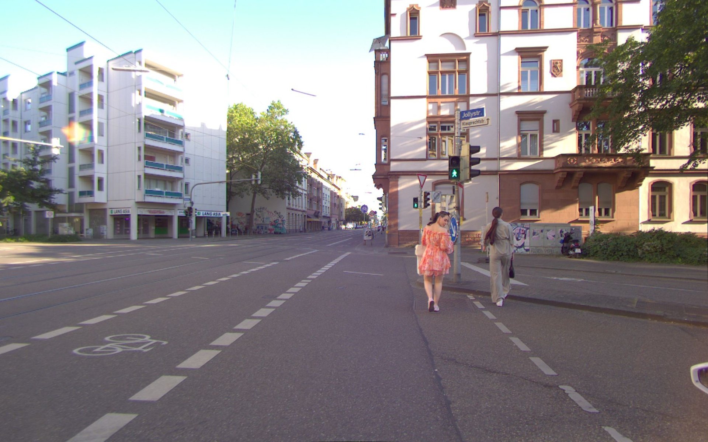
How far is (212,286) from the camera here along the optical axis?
813 centimetres

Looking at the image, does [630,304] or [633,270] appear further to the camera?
[633,270]

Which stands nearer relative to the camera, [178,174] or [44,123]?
[178,174]

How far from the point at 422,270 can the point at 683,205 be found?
25.6 meters

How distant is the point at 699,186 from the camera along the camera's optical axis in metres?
23.3

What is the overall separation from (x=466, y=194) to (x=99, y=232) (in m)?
38.1

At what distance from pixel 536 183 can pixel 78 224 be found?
46612mm

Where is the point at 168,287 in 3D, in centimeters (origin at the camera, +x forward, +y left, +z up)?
(787, 408, -134)

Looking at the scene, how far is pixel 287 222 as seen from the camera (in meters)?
63.7

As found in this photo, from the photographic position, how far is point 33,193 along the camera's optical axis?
37170 millimetres

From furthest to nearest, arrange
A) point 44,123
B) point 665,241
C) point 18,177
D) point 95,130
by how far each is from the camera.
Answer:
point 44,123, point 95,130, point 18,177, point 665,241

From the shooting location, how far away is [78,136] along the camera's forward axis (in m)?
39.0

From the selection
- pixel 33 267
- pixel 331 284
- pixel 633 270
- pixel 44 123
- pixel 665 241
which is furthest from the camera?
pixel 44 123

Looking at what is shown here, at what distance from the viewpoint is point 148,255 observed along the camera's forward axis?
15.5 meters

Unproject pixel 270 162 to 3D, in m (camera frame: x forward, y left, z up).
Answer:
(61.60, 14.67, 10.02)

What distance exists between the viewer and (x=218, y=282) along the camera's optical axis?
859cm

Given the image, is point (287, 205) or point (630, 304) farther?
point (287, 205)

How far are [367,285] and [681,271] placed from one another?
37.2ft

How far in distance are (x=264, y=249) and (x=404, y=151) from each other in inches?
434

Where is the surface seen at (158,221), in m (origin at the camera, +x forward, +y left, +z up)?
(51.81, 28.29, 0.27)

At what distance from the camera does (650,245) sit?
1553 centimetres

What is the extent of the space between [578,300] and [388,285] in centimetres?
371

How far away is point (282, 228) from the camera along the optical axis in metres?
57.9
